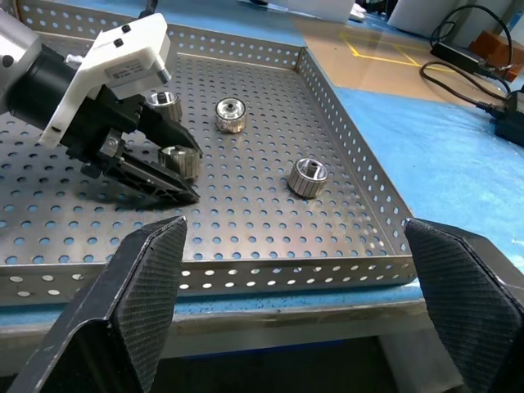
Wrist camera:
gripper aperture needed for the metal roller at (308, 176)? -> 33 millimetres
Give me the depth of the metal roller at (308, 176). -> 300 millimetres
